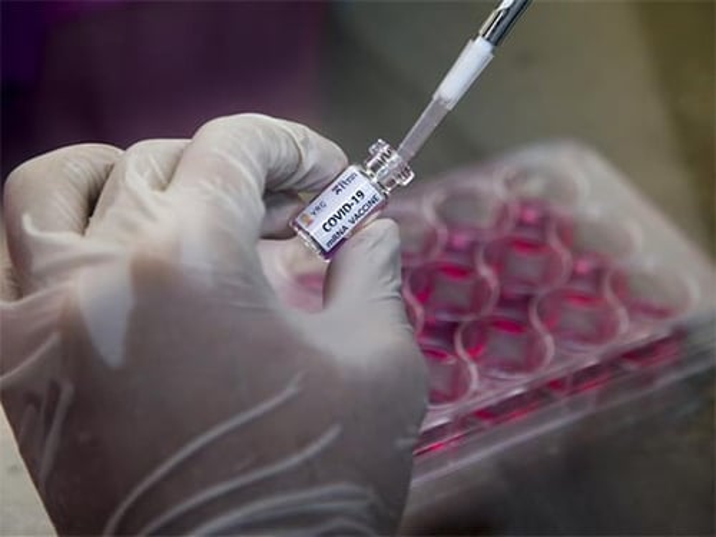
Q1. For this image, determine the depth of the glass vial. [cm] Say it as you would aloud.
A1. Forty-two centimetres.

Q2. Length of the glass vial? [cm] Say it as you would aloud.
A2. Three centimetres.

Q3. narrower than 3 centimetres, the glass vial?
A3. Yes.

